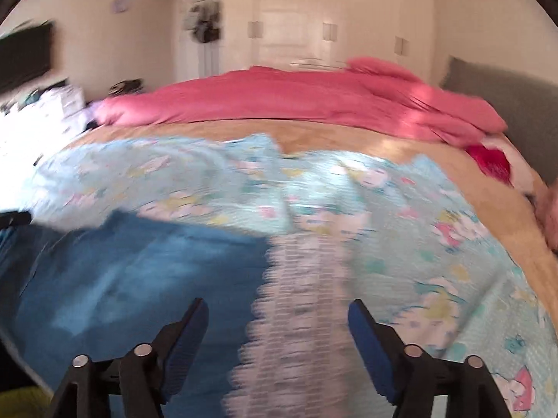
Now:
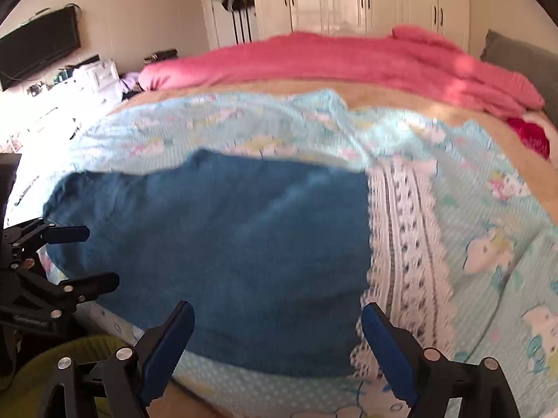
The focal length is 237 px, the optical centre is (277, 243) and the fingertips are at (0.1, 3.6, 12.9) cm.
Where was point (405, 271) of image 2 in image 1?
[283, 370]
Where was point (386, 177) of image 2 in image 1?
[288, 248]
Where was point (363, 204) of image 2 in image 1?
[256, 284]
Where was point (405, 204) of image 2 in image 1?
[304, 281]
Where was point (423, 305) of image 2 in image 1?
[298, 413]
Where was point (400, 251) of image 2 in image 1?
[283, 344]
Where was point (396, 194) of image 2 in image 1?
[296, 269]
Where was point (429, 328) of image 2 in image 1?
out of view
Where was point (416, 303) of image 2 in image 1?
[288, 412]
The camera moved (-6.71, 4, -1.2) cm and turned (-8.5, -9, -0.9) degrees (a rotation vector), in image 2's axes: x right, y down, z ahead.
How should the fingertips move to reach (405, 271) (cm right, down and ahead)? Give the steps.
In image 1: (283, 370)
Lens distortion: too large to triangulate
Estimated depth ≈ 15.4 cm
Right of the camera ≈ 9.3 cm
Down from the camera ≈ 2.1 cm
From the fingertips = (right, down, depth) - fingertips = (9.3, 2.1, 15.4) - (0.1, 3.6, 12.9) = (9.2, -1.5, 2.5) cm
If I closed now, would that point be between the fingertips? no
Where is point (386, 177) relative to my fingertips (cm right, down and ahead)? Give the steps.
In image 1: (288, 248)
Lens distortion: too large to triangulate
Estimated depth ≈ 21.9 cm
Right of the camera ≈ 11.2 cm
Down from the camera ≈ -6.7 cm
From the fingertips = (right, down, depth) - fingertips = (11.2, -6.7, 21.9) - (0.1, 3.6, 12.9) = (11.1, -10.3, 9.0) cm
If I closed now, would that point be between the fingertips? no
